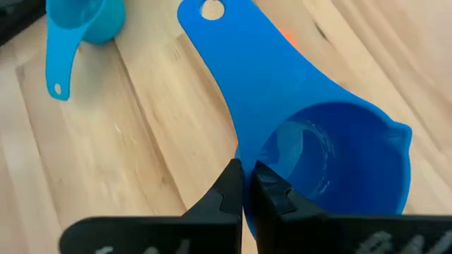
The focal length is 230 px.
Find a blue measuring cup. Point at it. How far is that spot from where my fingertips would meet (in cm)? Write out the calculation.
Where the fingertips would meet: at (246, 167), depth ≈ 10.9 cm
Blue measuring cup: at (332, 159), depth ≈ 13.6 cm
Ahead = object depth - fingertip depth = 13.6 - 10.9 = 2.7 cm
Right of the fingertips ≈ 5.3 cm
Down from the fingertips ≈ 0.0 cm
Straight-line distance = sqrt(ahead^2 + right^2 + down^2) = sqrt(2.7^2 + 5.3^2 + 0.0^2) = 5.9 cm
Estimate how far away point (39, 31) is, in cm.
28.4
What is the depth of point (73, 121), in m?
0.254
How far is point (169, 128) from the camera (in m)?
0.226
